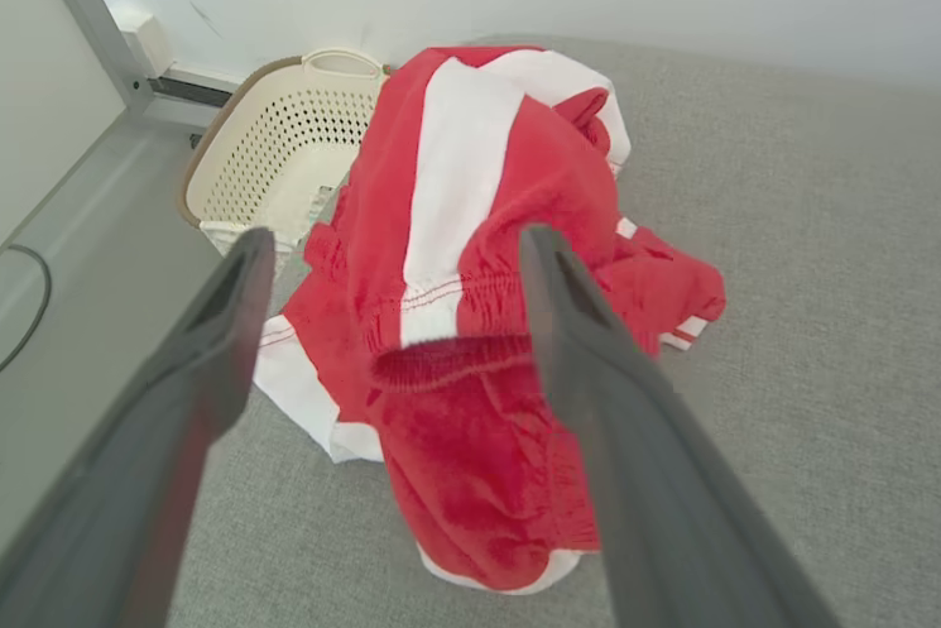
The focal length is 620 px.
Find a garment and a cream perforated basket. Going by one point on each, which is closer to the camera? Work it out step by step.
Garment: pixel (467, 276), depth ≈ 18.7 cm
Cream perforated basket: pixel (269, 124), depth ≈ 86.3 cm
Compare the depths: 18.7 < 86.3
Answer: garment
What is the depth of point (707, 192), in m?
0.341
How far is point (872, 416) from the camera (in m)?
0.251
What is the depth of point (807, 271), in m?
0.299
